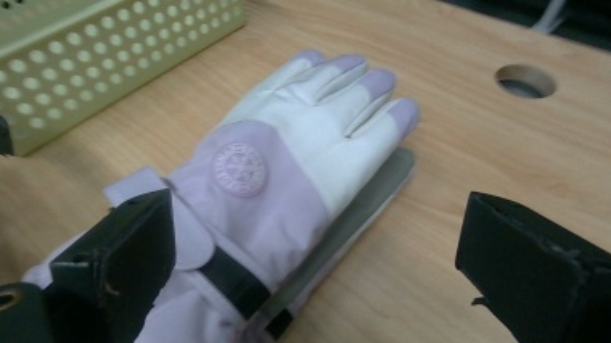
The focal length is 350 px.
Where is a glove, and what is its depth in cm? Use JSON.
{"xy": [277, 171], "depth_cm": 18.3}
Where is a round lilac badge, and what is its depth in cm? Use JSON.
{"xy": [240, 173], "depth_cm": 17.6}
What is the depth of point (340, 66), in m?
0.221
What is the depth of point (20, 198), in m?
0.270
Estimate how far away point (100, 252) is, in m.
0.063
